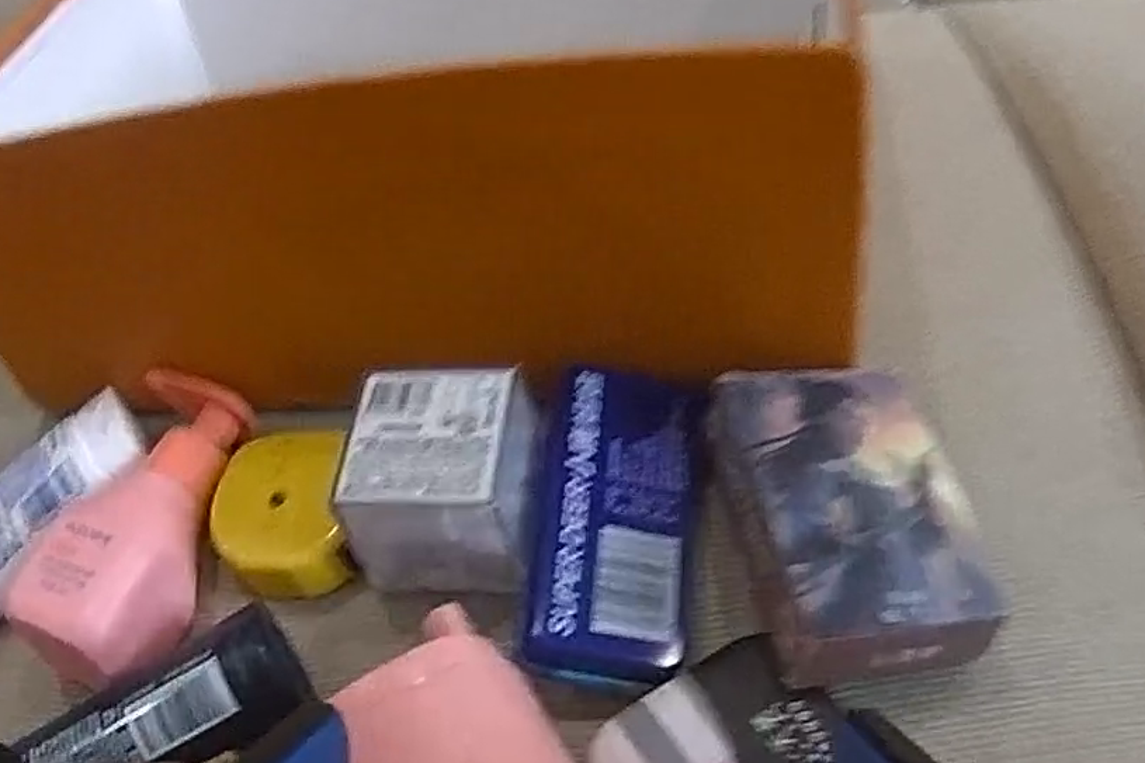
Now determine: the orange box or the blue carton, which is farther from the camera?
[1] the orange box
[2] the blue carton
[2]
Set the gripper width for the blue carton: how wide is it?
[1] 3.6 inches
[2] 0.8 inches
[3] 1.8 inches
[3]
